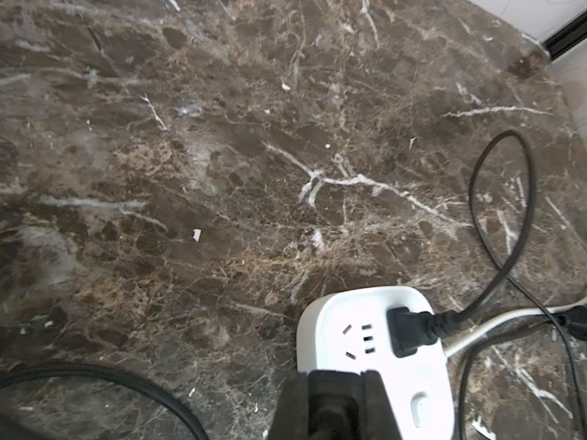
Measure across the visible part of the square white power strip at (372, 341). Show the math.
True size ≈ 11.5 cm
Endpoints: (320, 298), (454, 411)
Size in pixels = √((454 − 320)² + (411 − 298)²) = 175 px
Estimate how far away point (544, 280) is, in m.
0.373
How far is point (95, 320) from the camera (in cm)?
16.7
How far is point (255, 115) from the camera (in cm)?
25.4
